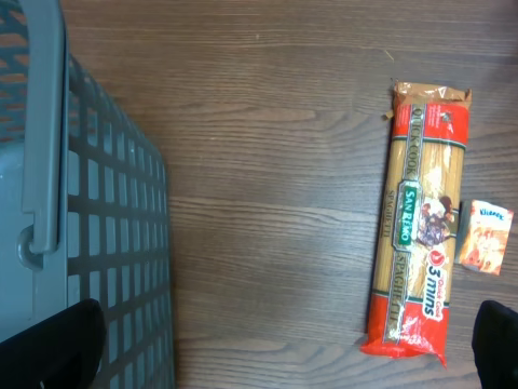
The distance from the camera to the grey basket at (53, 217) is 16.5 cm.
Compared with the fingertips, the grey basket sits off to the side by 10.9 cm to the left.
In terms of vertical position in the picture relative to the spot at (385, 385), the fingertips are further up.
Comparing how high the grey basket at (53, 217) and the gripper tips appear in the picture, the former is higher.
